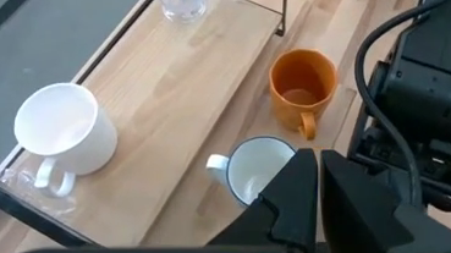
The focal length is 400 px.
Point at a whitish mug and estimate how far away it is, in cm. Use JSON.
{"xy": [254, 170], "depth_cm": 45.1}
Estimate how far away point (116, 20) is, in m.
1.693
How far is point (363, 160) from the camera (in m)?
0.258
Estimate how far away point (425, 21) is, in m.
0.278
